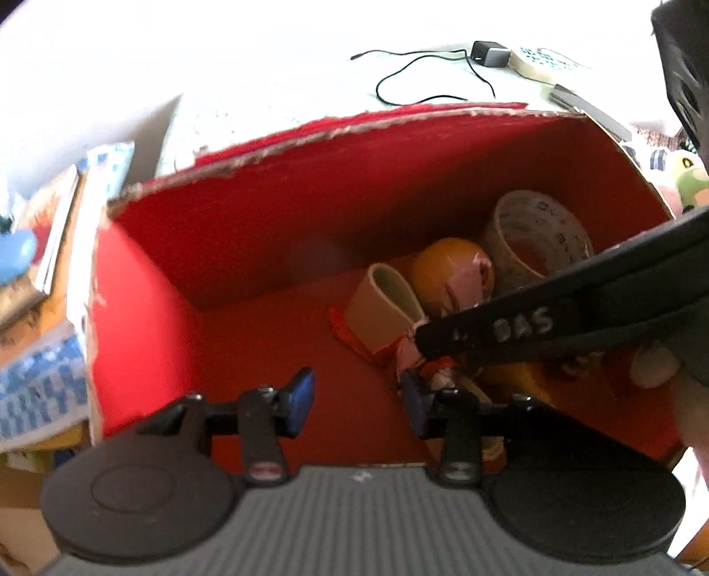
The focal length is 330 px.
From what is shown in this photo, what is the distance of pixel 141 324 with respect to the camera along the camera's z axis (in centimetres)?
12.9

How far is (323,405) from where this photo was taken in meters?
0.206

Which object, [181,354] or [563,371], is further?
[563,371]

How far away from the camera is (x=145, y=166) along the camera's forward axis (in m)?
0.479

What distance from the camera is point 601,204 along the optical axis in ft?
0.597

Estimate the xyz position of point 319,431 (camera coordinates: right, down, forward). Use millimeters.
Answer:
(-30, 88, 198)

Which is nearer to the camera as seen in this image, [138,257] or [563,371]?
[138,257]

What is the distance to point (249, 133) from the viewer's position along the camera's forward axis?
33.5 centimetres

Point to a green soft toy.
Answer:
(689, 177)

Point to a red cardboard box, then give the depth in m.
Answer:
(265, 221), 0.170 m

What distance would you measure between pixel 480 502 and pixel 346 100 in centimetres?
43.1

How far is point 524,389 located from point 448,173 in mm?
141

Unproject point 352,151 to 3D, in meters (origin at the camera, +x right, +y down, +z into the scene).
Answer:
(-0.006, -0.069, 0.149)

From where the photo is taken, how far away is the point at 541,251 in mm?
251

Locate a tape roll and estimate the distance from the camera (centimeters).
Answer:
(536,239), 24.9 centimeters

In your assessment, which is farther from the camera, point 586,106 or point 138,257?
point 586,106

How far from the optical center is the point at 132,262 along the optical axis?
0.134 m

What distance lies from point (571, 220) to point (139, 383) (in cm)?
28.7

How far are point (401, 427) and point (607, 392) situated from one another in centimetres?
16.8

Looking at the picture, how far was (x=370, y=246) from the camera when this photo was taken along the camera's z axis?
0.751 ft
